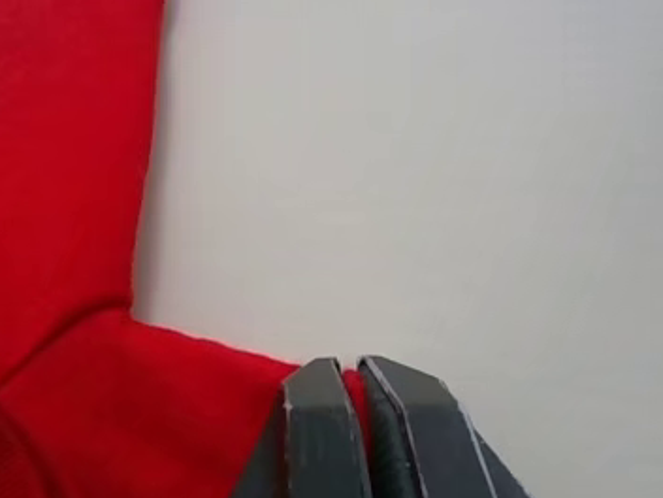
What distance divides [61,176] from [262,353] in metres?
0.06

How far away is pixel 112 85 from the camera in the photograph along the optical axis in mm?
147

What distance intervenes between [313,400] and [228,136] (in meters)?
0.06

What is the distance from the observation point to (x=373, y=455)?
0.250ft

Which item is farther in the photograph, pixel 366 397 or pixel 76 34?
pixel 76 34

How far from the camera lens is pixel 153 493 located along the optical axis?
90 mm

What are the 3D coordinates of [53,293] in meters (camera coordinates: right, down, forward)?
(-0.043, 0.007, 0.113)

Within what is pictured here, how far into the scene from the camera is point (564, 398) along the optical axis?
0.10 metres

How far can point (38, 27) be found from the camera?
0.517 feet

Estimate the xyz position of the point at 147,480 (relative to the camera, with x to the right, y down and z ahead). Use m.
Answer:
(-0.024, 0.030, 0.092)

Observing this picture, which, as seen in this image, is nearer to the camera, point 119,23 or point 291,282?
point 291,282

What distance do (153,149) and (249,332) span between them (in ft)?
0.14

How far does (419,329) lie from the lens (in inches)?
4.09

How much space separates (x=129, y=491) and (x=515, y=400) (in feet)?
0.17

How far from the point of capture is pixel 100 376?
0.10m

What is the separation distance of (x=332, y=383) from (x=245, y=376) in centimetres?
2.4

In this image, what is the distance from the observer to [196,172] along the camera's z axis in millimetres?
121

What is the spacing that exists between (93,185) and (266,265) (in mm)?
40

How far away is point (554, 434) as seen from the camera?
0.309ft

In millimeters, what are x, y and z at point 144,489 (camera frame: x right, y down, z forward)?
(-24, 31, 91)

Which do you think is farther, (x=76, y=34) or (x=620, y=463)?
(x=76, y=34)
